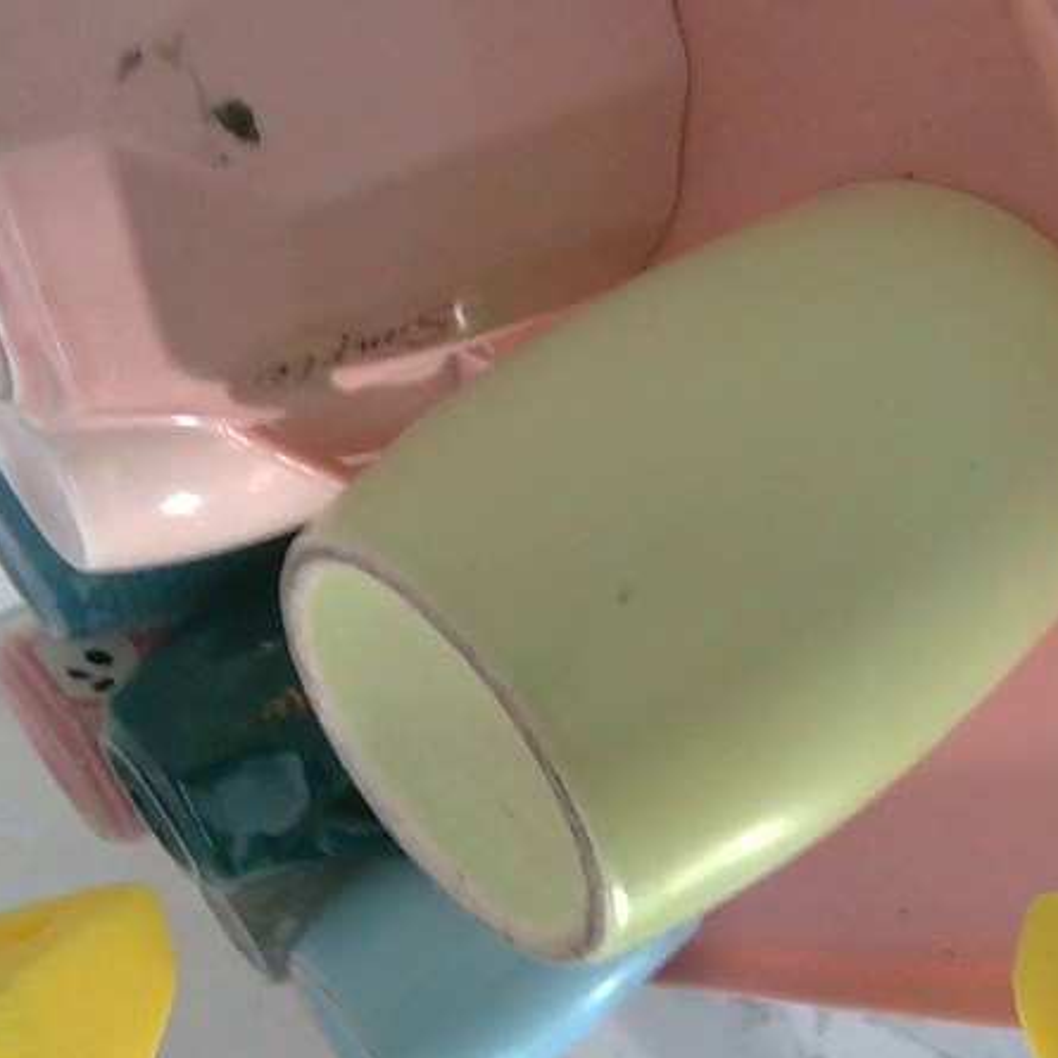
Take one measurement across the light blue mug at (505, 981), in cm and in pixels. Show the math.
True size ≈ 6.8 cm
Edges: (397, 859), (566, 1049)
Apparent size = √((566 − 397)² + (1049 − 859)²) = 254 px
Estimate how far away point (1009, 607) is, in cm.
10.8
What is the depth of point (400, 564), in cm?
8.9
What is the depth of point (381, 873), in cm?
25.1
